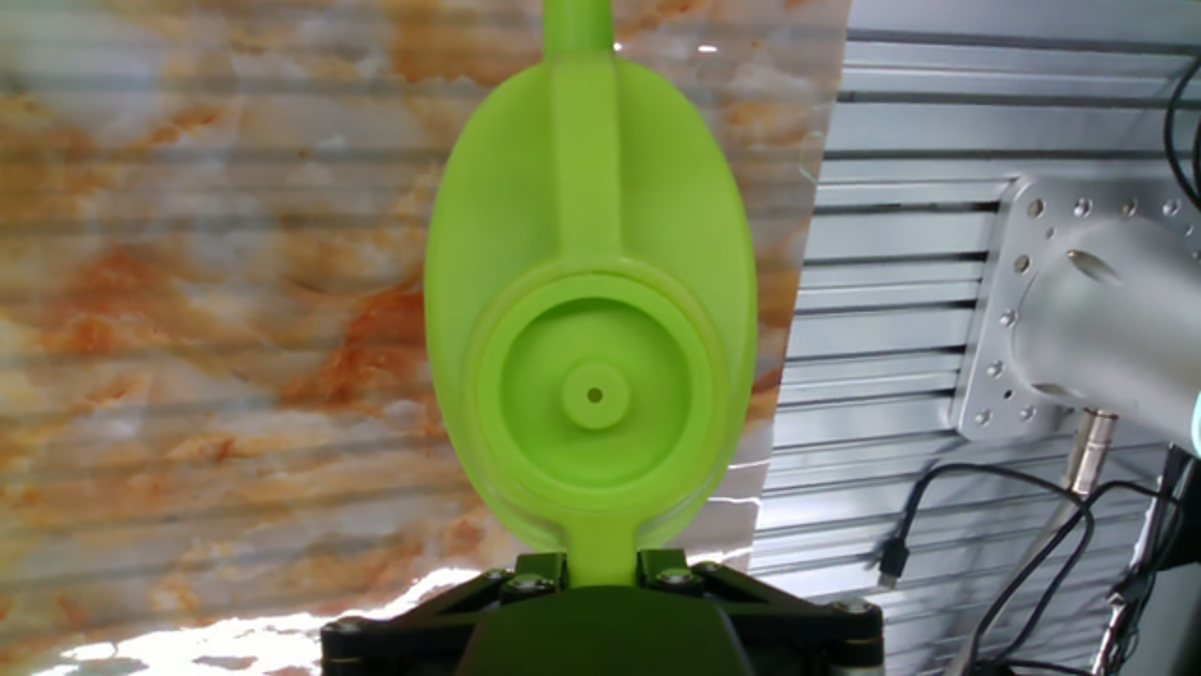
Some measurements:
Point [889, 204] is 0.0 inches above the table.
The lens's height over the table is 21.2 inches.
